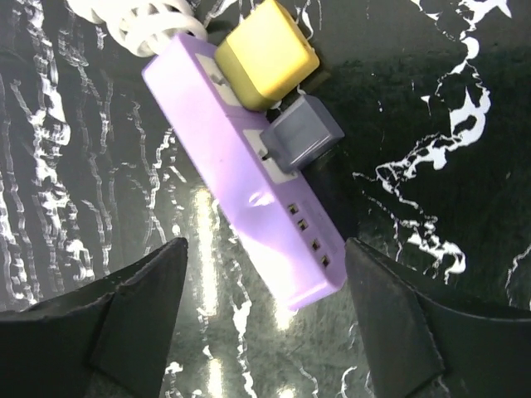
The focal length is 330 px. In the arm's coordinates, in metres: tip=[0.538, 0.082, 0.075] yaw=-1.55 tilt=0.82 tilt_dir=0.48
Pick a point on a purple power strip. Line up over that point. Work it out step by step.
Purple power strip: pixel (290, 238)
Where the gripper would land: (276, 238)
Gap right in the image ≈ 0.008 m
Gap up in the image ≈ 0.001 m
Image right, in the arm's axes = (cos(yaw), sin(yaw)) = (cos(-1.55), sin(-1.55)) = (0.021, -1.000)
Image up, in the arm's axes = (-sin(yaw), cos(yaw)) = (1.000, 0.021)
Move = gap right · image right + gap up · image up = 0.008 · (0.021, -1.000) + 0.001 · (1.000, 0.021) = (0.001, -0.008) m
Target = tip + move = (0.538, 0.082) + (0.001, -0.008) = (0.539, 0.074) m
Distance to move = √(0.001² + (-0.008)²) = 0.008 m
Lined up to begin with (within 0.02 m)? 0.008 < 0.02, so yes
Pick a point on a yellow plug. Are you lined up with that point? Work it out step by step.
Yellow plug: pixel (266, 55)
Where the gripper would land: (276, 238)
Gap right in the image ≈ -0.013 m
Gap up in the image ≈ 0.091 m
Image right, in the arm's axes = (cos(yaw), sin(yaw)) = (cos(-1.55), sin(-1.55)) = (0.021, -1.000)
Image up, in the arm's axes = (-sin(yaw), cos(yaw)) = (1.000, 0.021)
Move = gap right · image right + gap up · image up = -0.013 · (0.021, -1.000) + 0.091 · (1.000, 0.021) = (0.091, 0.015) m
Target = tip + move = (0.538, 0.082) + (0.091, 0.015) = (0.629, 0.097) m
Distance to move = √(0.091² + 0.015²) = 0.092 m
Lined up (within 0.02 m)? 0.092 ≥ 0.02, so no
